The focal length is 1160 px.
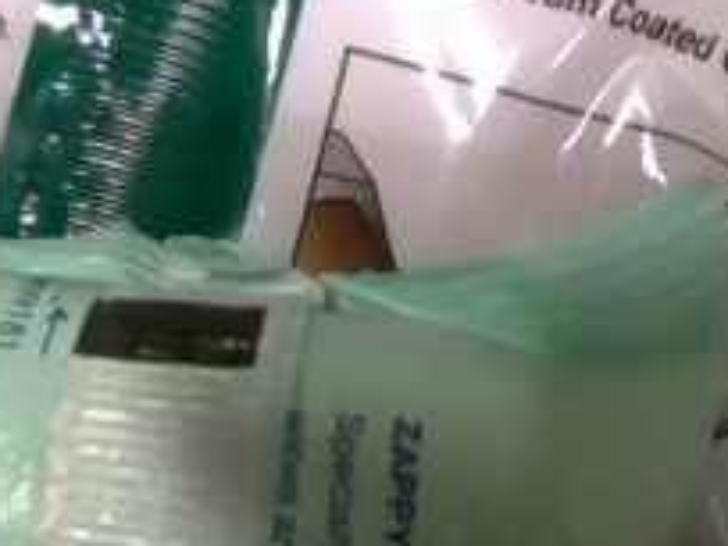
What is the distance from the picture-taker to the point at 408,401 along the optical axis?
67 millimetres

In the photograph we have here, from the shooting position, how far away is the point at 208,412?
67 mm

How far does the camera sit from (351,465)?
6.6 cm

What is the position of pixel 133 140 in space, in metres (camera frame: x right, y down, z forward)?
(-0.017, -0.010, 0.091)

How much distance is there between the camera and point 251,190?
0.089 meters

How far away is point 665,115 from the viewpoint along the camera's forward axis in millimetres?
87

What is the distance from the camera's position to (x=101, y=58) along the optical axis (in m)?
0.092

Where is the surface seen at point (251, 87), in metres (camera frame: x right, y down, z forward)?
(-0.008, -0.014, 0.090)

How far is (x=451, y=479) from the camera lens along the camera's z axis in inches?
2.61

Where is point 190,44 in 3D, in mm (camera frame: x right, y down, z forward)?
(-13, -17, 91)

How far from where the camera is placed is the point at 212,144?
90 mm

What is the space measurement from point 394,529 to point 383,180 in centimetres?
3.1

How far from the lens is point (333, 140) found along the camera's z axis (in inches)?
3.48
